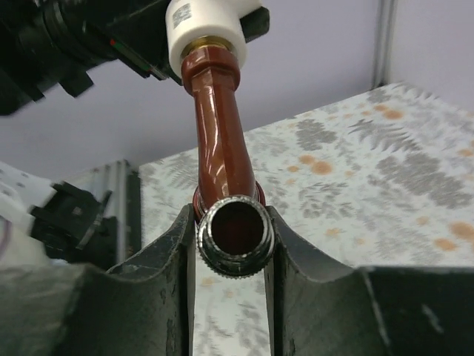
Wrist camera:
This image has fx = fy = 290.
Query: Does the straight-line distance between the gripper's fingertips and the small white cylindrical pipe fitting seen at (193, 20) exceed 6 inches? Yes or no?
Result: No
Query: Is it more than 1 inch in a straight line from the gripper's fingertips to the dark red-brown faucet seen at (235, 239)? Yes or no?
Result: Yes
